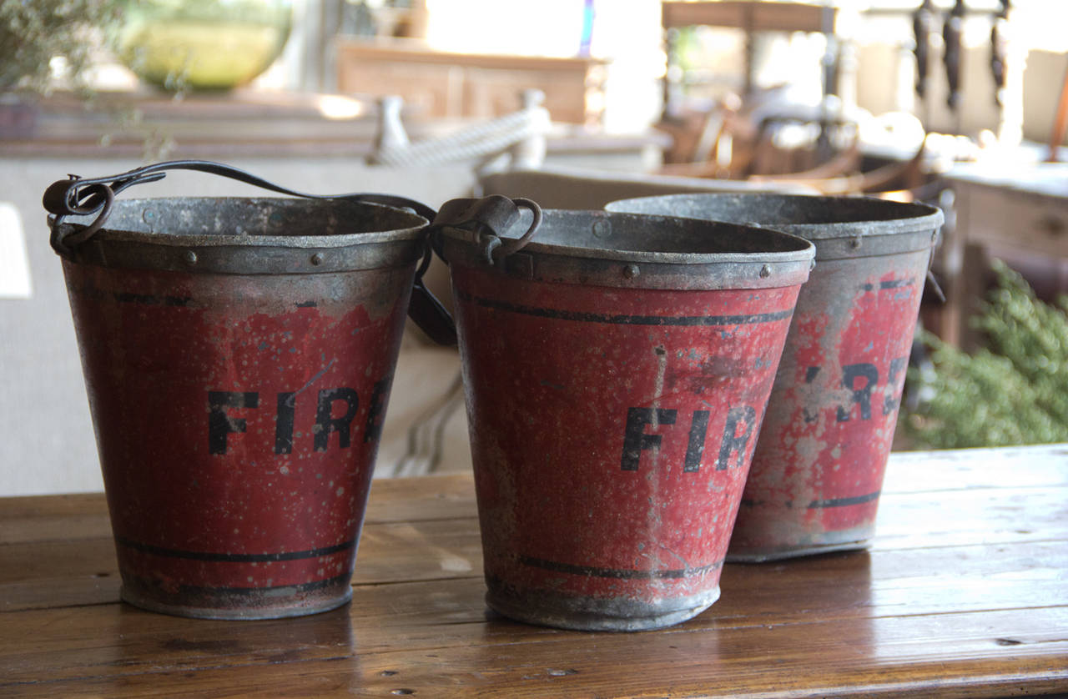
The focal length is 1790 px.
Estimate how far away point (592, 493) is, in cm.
131.1
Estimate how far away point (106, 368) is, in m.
1.312
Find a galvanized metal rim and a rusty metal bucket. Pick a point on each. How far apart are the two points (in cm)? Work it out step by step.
Galvanized metal rim: pixel (642, 262), depth ≈ 125.6 cm
Rusty metal bucket: pixel (234, 386), depth ≈ 129.0 cm
Gap in the image plane ≈ 30.5 cm
Depth gap = 129.0 - 125.6 = 3.4 cm
Distance = √(gap in the image plane² + depth gap²) = √(30.5² + 3.4²) = 30.7 cm
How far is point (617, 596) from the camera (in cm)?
133.9
